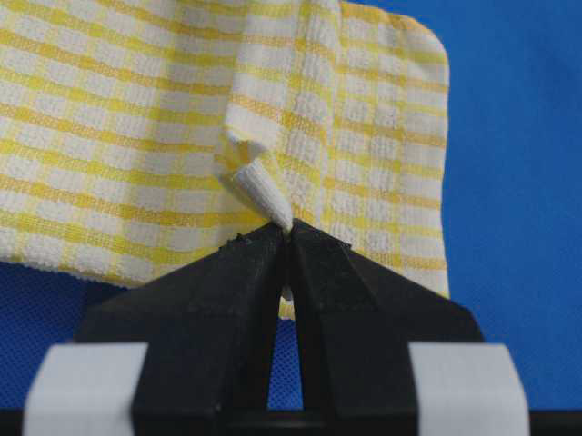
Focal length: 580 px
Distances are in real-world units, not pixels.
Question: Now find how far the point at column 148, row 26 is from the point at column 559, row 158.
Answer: They're about 180 mm apart.

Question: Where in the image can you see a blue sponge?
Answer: No blue sponge in view, so I can't say.

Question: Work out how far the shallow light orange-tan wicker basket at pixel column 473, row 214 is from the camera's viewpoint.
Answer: I don't see any shallow light orange-tan wicker basket in this image.

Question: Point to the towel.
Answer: column 265, row 186

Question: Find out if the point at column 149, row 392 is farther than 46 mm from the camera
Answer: Yes.

